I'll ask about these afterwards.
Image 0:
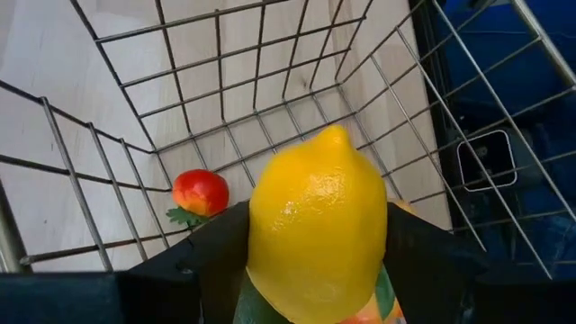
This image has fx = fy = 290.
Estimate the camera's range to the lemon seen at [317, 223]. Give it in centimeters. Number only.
8.5
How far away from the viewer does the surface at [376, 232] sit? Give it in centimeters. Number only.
9.0
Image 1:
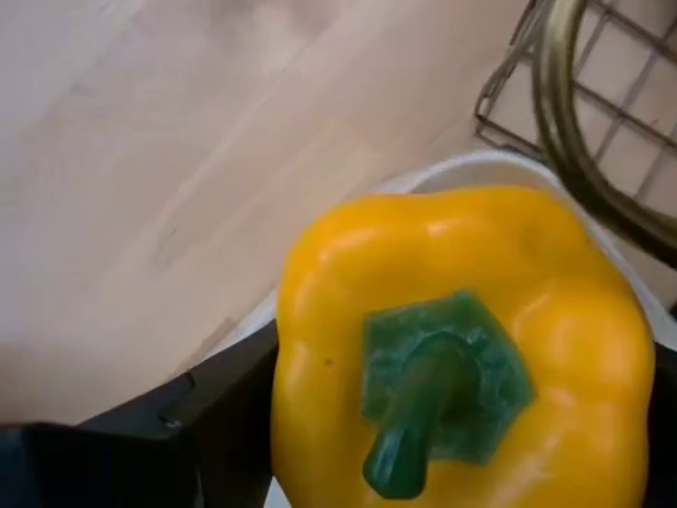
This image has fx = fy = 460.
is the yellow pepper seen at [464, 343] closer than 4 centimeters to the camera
no
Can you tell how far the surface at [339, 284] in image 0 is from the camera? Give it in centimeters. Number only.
8.9
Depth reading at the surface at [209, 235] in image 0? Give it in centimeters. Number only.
7.5
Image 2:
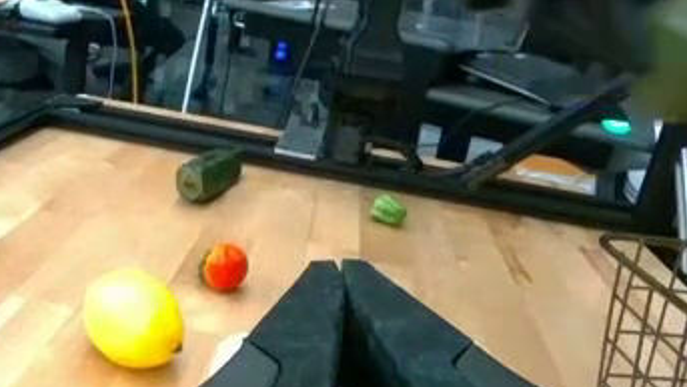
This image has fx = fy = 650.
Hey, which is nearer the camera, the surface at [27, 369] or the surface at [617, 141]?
surface at [27, 369]
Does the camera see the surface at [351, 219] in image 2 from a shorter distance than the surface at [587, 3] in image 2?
no
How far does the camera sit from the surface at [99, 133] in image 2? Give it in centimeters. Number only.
77.9
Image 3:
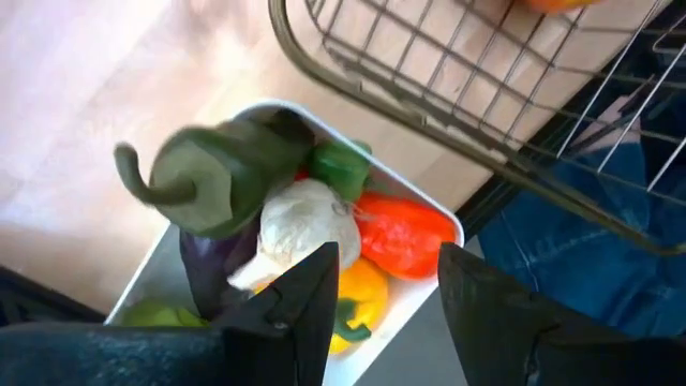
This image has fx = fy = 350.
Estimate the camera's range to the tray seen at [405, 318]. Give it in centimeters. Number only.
19.9
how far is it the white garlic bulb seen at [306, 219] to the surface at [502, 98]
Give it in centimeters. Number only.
18.2
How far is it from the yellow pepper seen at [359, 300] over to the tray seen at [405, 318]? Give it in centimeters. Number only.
3.0
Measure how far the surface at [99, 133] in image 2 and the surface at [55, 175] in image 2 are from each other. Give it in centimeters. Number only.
16.3
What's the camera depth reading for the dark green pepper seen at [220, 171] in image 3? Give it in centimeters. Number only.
9.9
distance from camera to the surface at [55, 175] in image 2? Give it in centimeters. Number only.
62.6
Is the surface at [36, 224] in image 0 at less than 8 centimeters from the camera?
no
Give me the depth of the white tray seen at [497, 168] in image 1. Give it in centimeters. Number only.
16.3
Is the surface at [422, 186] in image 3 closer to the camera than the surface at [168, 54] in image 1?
no
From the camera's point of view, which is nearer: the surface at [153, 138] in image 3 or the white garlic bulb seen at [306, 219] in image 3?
white garlic bulb seen at [306, 219] in image 3
